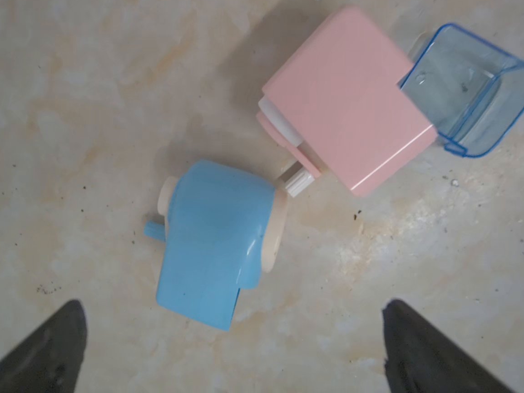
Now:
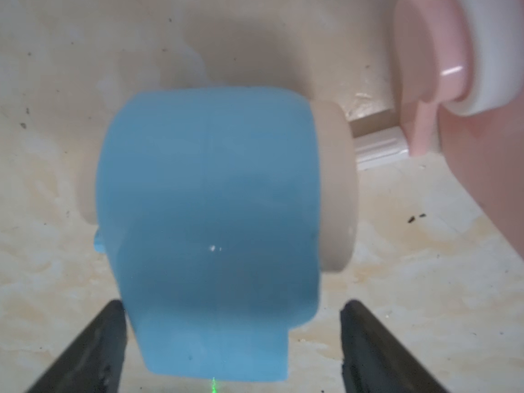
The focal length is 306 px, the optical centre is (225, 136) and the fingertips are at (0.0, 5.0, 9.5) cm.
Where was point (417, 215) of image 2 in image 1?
[356, 212]
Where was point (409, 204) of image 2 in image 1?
[348, 208]
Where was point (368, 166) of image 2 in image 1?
[300, 192]
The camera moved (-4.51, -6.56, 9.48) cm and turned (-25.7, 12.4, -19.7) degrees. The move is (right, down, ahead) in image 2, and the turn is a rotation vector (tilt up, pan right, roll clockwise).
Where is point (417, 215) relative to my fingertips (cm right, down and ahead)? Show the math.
Same point in image 1: (356, 212)
Lens distortion: small
Without the rotation = (356, 212) rotated by (25.7, -12.4, 19.7) degrees = (273, 100)
Parallax in x = 273 - 417 = -144 px
Pixels from centre = 273 - 225 = 48 px
Depth = (focal length × move right - pixels from centre × move ahead) / parallax = (306 × (-4.51) - 48 × 9.48) / (-144) = (-1380.06 - 455.04) / (-144) = -1835.1 / (-144) = 12.7 cm
Right of the camera ≈ 7.9 cm
Down from the camera ≈ 3.1 cm
From the fingertips = (right, down, depth) - fingertips = (7.9, 3.1, 12.7) - (0.0, 5.0, 9.5) = (7.9, -1.9, 3.2) cm
If I closed now, would that point be between the fingertips? no
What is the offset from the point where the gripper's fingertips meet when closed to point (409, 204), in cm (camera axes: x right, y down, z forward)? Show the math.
Same point in image 1: (348, 208)
Lens distortion: small
Without the rotation = (348, 208) rotated by (25.7, -12.4, 19.7) degrees = (269, 94)
Parallax in x = 269 - 409 = -140 px
Pixels from centre = 269 - 225 = 44 px
Depth = (focal length × move right - pixels from centre × move ahead) / parallax = (306 × (-4.51) - 44 × 9.48) / (-140) = (-1380.06 - 417.12) / (-140) = -1797.18 / (-140) = 12.8 cm
Right of the camera ≈ 7.7 cm
Down from the camera ≈ 2.7 cm
From the fingertips = (right, down, depth) - fingertips = (7.7, 2.7, 12.8) - (0.0, 5.0, 9.5) = (7.7, -2.3, 3.3) cm
If I closed now, would that point be between the fingertips? no
